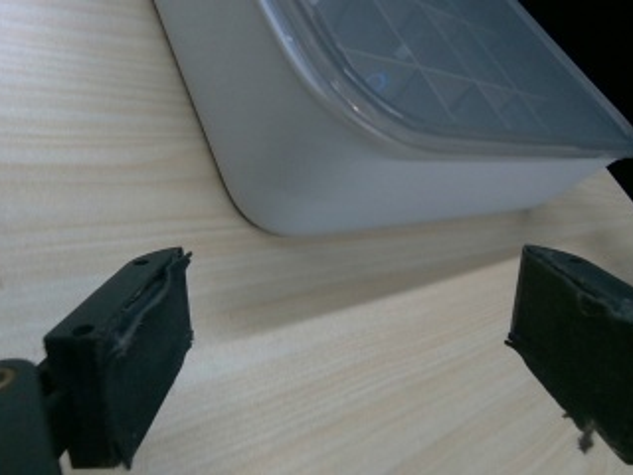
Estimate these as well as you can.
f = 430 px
1. I'm wondering how far the point at x=392, y=371 is from the point at x=544, y=444. Give it in inches. Roughly is fine.
4 inches.
2. Range to the point at x=505, y=371? Give it in inches. Roughly is fine.
9 inches.
3. Give the depth of the point at x=544, y=444 relative to the camera. Give it in inches. Roughly is fine.
9 inches.
4. Figure out whether the point at x=50, y=276 or the point at x=68, y=375 is nearer the camera.
The point at x=68, y=375.
5. is the point at x=289, y=339 further away than 5 inches from cam
Yes or no?
Yes.
6. Is the point at x=392, y=371 less than 16 inches away from where the picture was taken? Yes or no?
Yes.
